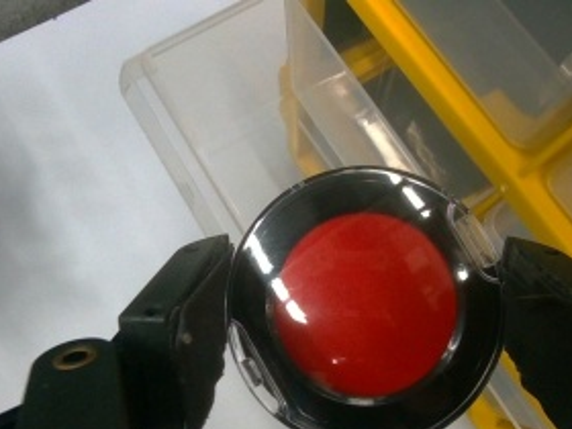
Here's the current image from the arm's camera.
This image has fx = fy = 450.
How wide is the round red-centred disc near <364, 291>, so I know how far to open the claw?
Around 1.3 inches across.
